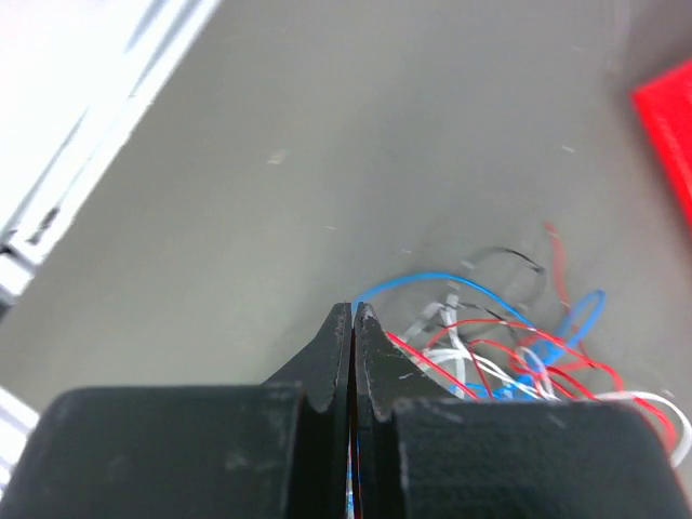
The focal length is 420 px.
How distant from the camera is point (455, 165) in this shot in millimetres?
280

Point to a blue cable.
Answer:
(434, 276)

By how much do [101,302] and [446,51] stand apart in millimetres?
292

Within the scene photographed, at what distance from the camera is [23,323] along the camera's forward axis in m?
0.30

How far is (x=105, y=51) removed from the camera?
28.1 cm

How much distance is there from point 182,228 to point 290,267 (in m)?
0.08

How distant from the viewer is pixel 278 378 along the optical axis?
0.08m

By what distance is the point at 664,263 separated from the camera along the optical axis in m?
0.28

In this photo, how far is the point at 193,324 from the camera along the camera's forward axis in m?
0.29

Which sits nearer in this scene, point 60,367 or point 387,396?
point 387,396

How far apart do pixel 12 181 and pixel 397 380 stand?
33.2cm

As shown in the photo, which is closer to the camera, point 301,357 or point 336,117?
point 301,357

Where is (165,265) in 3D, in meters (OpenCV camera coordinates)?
(-0.129, 0.004, 0.292)

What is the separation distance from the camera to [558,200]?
280 mm

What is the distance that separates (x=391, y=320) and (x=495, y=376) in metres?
0.08

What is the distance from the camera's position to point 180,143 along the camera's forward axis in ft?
0.93

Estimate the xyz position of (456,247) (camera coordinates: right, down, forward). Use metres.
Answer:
(0.071, -0.009, 0.285)

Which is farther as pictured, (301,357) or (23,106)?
(23,106)
